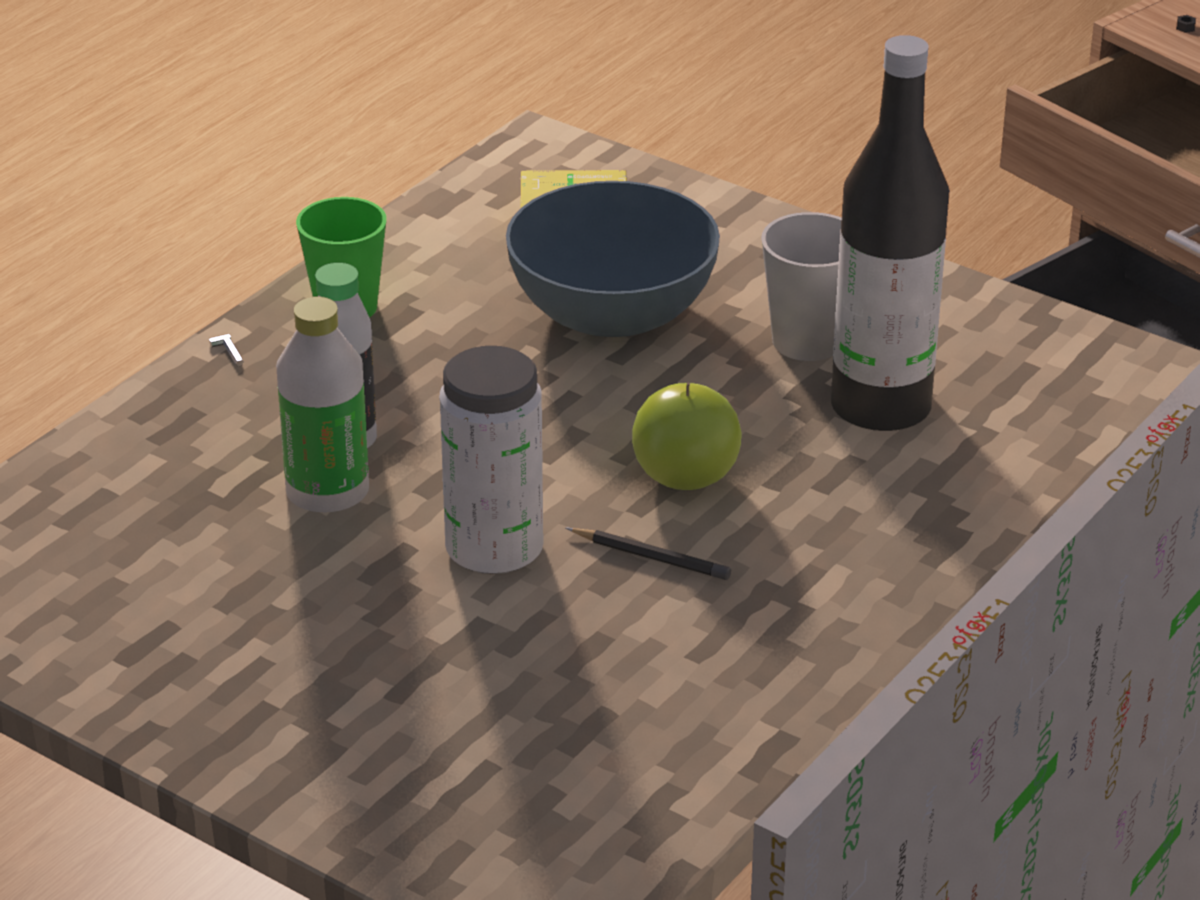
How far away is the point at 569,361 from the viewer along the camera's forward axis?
2.239 meters

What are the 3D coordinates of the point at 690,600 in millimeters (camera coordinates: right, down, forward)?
(62, 103, 2004)

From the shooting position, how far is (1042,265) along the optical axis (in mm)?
3125

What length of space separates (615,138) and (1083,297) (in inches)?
37.23

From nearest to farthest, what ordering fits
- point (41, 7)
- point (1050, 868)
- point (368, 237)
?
point (1050, 868) < point (368, 237) < point (41, 7)

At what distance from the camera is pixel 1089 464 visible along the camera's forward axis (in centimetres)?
213.2

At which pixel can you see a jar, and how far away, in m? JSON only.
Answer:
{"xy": [492, 459], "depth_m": 1.961}

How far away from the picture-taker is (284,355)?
2.034 metres

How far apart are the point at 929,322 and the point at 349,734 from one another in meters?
0.541

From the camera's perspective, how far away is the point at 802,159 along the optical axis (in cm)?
391.7

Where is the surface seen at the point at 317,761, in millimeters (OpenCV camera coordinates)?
(-181, 200, 1870)

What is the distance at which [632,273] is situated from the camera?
2.327 metres

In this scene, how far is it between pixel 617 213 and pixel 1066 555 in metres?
0.727

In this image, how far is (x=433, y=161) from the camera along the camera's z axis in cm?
391.1

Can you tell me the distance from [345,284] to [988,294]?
549 millimetres

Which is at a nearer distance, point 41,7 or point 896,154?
point 896,154

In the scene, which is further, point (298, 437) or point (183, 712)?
point (298, 437)

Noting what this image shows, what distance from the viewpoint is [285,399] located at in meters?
2.039

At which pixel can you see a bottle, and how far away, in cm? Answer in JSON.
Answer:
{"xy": [322, 412], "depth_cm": 203.3}
